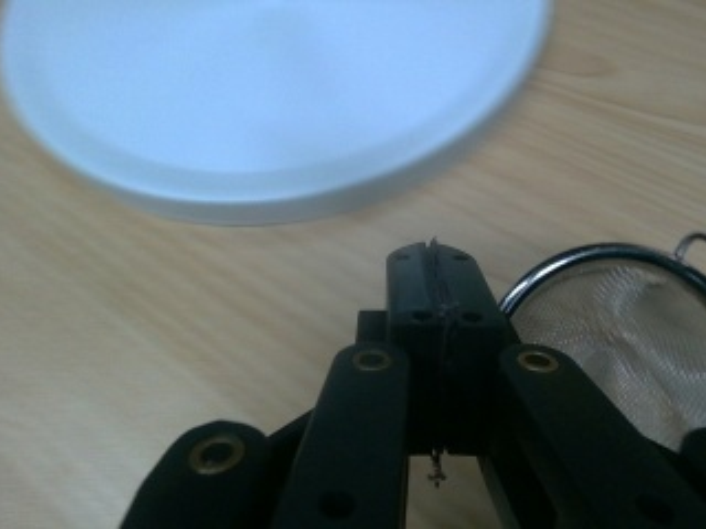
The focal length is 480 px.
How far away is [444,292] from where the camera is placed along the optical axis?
89mm

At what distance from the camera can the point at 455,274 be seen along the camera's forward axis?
94mm

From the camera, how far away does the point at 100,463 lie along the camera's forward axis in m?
0.126

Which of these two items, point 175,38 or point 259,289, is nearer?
point 259,289

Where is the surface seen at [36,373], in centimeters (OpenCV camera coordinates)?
(-8.8, 3.1, 13.8)

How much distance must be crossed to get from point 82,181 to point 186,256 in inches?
1.99

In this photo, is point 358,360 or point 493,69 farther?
point 493,69

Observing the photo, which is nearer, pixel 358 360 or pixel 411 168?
pixel 358 360

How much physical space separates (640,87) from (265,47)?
0.445 ft

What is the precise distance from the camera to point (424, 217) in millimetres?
150

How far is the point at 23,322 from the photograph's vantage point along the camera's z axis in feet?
0.477

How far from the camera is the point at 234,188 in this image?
0.147m

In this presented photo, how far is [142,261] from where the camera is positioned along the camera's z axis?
0.151 meters

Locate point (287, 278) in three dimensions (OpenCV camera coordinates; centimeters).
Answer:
(-1.9, 0.4, 14.5)

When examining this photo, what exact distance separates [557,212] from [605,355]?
0.056 m

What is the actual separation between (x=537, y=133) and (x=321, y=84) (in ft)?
0.248

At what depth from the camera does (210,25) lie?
18.2 cm

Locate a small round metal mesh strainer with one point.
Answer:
(643, 340)
